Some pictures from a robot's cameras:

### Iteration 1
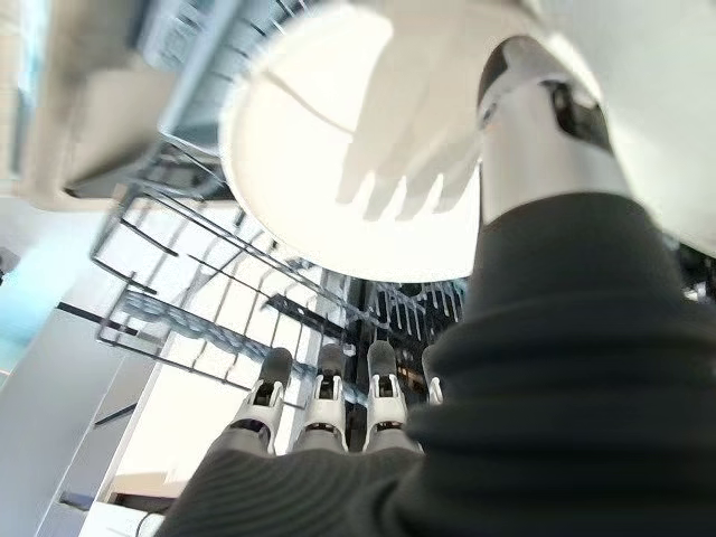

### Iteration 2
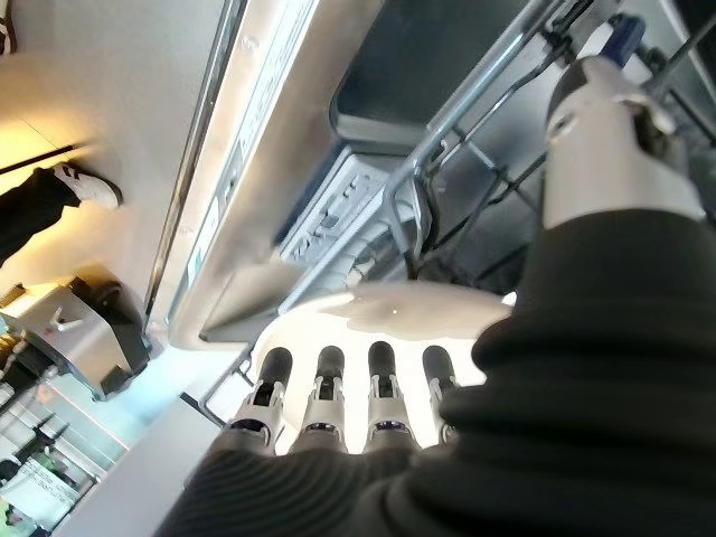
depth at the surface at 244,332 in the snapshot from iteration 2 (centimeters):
41.2

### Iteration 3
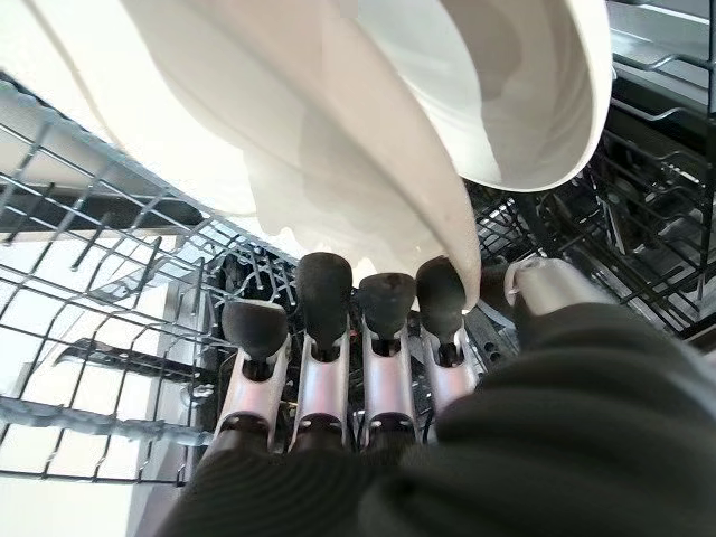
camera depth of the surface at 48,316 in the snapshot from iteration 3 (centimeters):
32.3
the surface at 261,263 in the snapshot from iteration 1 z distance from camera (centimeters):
44.0
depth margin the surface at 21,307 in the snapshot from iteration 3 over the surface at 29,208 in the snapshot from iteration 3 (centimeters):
5.2
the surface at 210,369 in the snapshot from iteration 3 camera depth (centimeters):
42.9
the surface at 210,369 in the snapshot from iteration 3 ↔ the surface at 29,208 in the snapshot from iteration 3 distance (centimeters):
25.0
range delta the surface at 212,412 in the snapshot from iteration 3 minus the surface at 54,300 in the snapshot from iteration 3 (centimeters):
7.9
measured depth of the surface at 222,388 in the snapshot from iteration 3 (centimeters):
41.7
